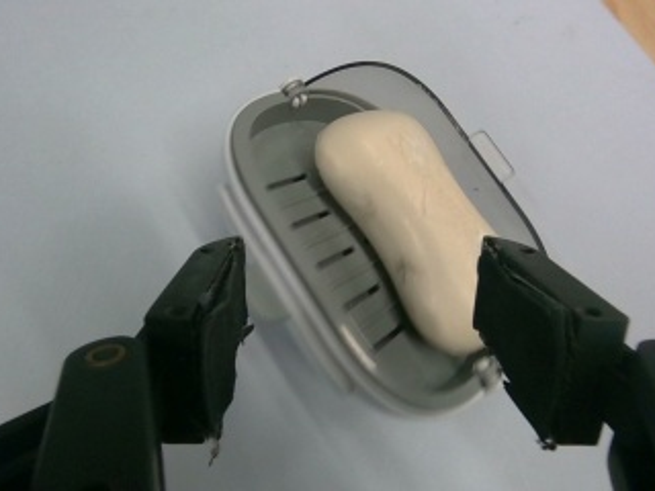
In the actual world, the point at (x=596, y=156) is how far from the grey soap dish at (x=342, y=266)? 16.5 cm
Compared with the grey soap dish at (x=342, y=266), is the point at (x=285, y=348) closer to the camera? No
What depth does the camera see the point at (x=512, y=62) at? 23.5 cm from the camera.
